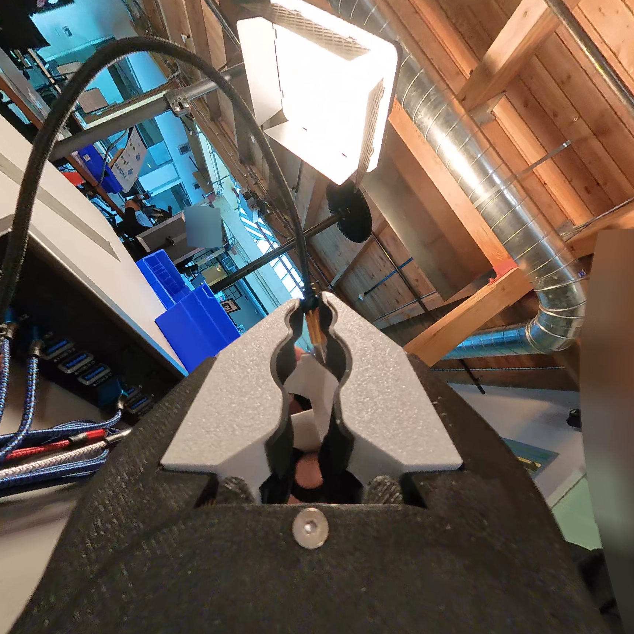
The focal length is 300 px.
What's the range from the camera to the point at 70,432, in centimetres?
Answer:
13.1 cm, roughly.
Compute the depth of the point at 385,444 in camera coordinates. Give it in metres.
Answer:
I'd estimate 0.067 m.
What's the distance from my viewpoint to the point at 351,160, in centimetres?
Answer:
63.3 cm, roughly.
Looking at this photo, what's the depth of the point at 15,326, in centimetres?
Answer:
Looks like 13.0 cm.
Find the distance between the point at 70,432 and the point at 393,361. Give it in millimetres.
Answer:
148 mm or so.
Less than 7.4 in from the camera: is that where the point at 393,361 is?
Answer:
Yes
